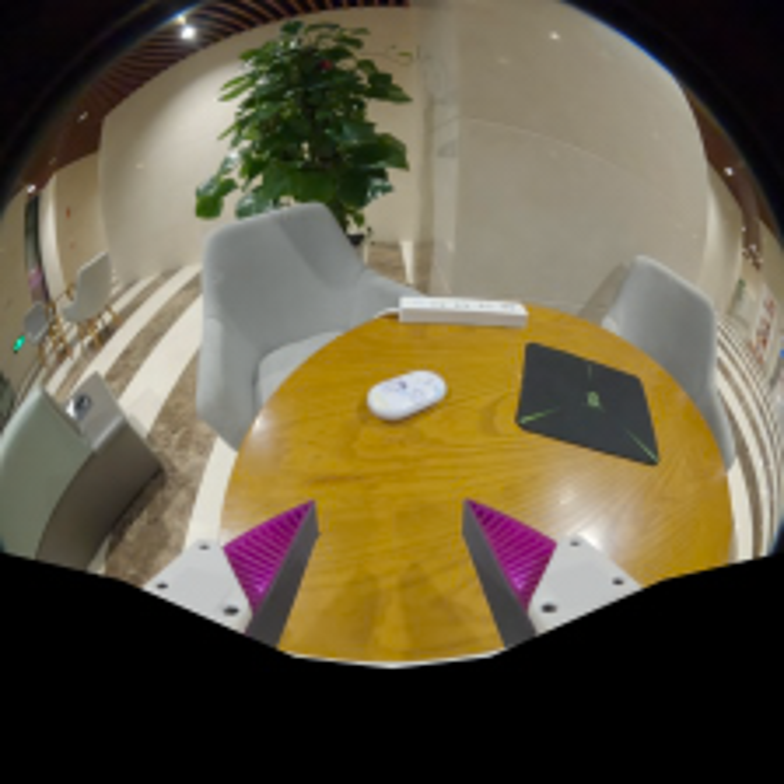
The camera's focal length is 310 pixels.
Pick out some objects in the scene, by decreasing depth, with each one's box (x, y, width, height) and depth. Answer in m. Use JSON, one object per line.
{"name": "gray chair", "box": [196, 203, 220, 245], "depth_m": 0.945}
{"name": "white power strip", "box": [399, 298, 129, 28], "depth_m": 0.519}
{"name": "black mouse pad", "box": [514, 343, 144, 123], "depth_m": 0.396}
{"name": "white computer mouse", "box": [368, 371, 80, 49], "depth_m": 0.371}

